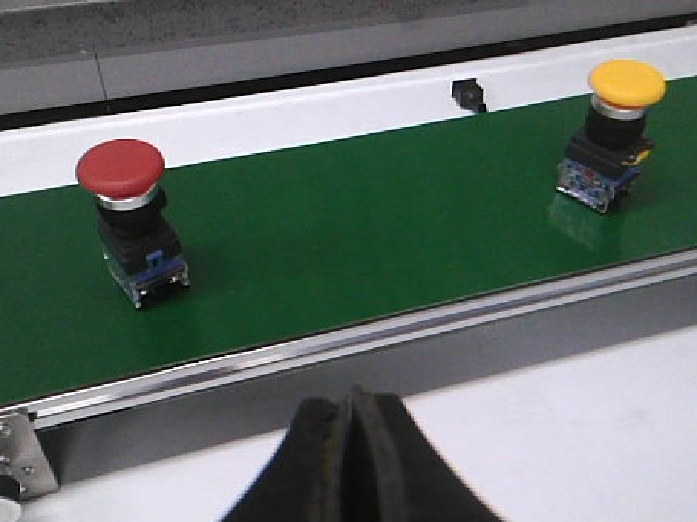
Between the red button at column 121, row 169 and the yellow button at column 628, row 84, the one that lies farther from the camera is the yellow button.
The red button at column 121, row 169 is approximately 4 cm in width.
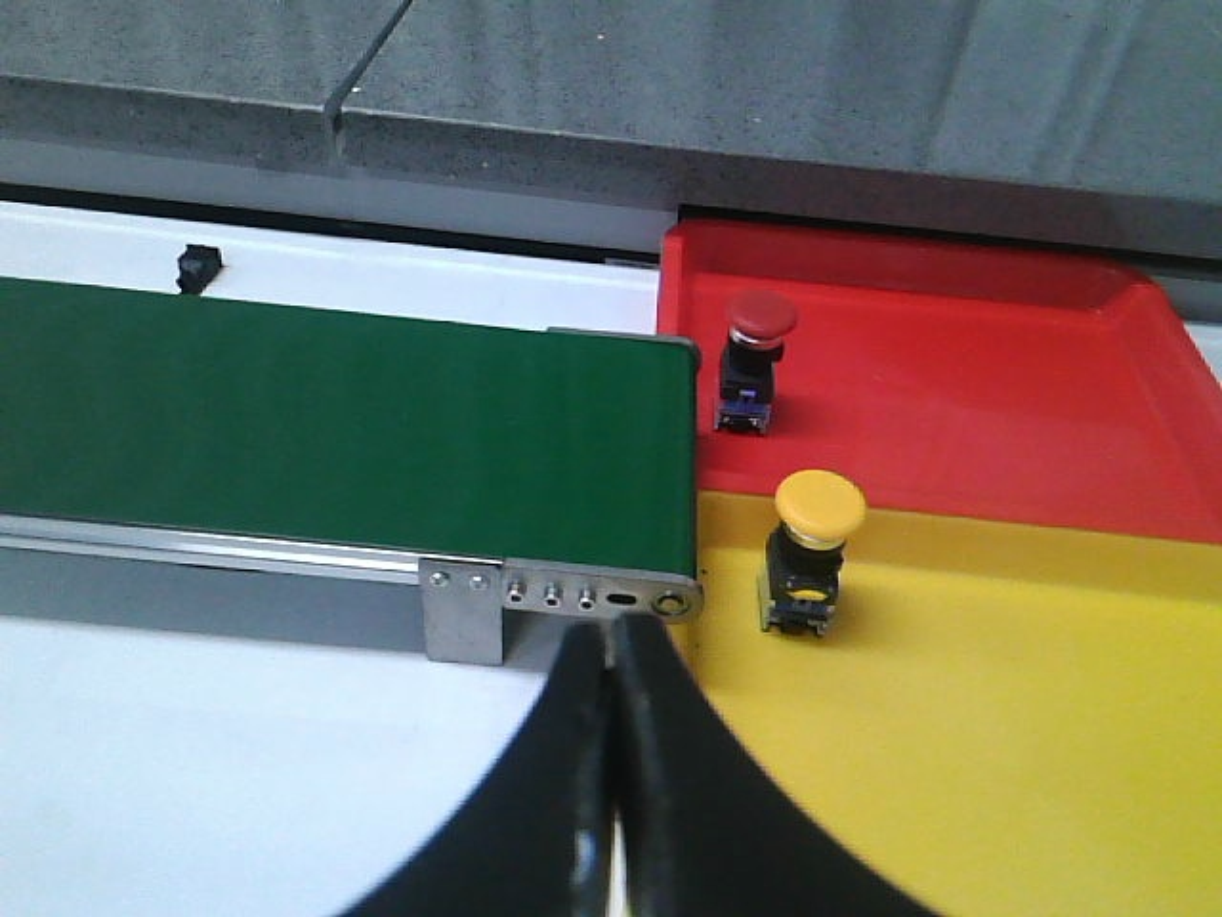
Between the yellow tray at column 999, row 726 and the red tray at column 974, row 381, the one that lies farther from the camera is the red tray.
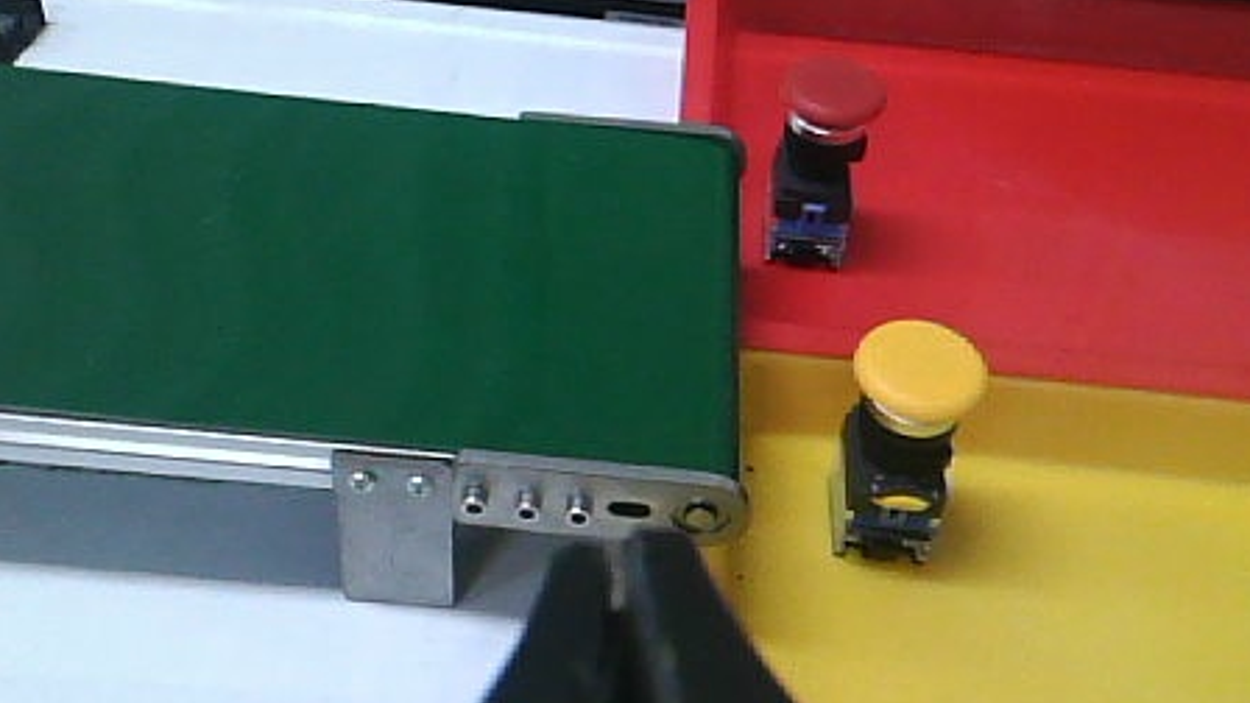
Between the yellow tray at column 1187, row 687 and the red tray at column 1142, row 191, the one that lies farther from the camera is the red tray.
